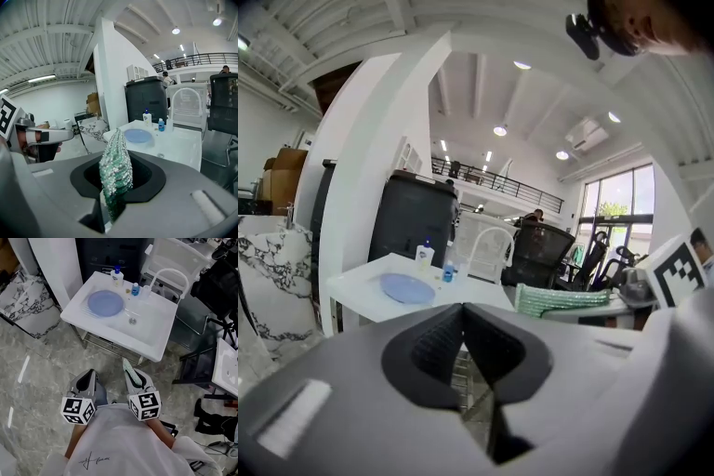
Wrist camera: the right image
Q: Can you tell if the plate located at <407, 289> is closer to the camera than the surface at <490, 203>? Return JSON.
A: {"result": true}
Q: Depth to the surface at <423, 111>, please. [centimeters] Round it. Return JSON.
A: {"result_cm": 202}
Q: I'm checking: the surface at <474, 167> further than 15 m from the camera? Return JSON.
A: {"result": false}
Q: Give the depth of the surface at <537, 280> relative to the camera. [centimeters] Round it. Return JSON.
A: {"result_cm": 119}
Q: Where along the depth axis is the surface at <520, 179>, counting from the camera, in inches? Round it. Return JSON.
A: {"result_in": 235}
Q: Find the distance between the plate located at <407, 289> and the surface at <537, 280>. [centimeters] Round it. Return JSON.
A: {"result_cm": 108}
